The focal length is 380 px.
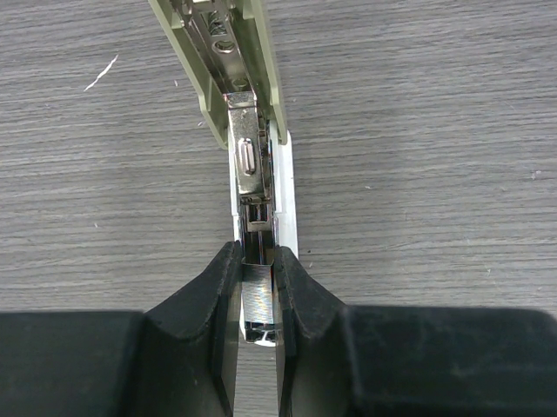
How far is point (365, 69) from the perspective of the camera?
0.178m

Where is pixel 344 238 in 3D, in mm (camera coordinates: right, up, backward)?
(31, -14, -180)

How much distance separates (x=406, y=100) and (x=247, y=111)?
0.081m

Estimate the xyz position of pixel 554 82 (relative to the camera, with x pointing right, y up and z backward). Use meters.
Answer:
(0.121, 0.055, -0.169)

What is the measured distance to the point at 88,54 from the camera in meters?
0.194

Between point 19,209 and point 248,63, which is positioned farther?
point 19,209

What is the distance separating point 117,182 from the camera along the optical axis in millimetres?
193

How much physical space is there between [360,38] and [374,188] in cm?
7.1

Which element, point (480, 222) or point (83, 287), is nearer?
point (480, 222)

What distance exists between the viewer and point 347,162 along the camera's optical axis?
7.07 inches

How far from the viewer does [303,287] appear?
101 millimetres

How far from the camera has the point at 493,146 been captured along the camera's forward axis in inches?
6.78

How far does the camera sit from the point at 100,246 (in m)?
0.194

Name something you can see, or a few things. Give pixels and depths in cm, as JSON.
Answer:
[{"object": "stapler", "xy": [237, 78], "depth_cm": 13.4}, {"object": "staples", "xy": [258, 299], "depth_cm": 15.4}]

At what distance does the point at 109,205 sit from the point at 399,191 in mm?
146

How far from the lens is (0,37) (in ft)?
0.655

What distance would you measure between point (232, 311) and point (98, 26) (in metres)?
0.175

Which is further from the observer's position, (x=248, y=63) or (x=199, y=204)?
(x=199, y=204)
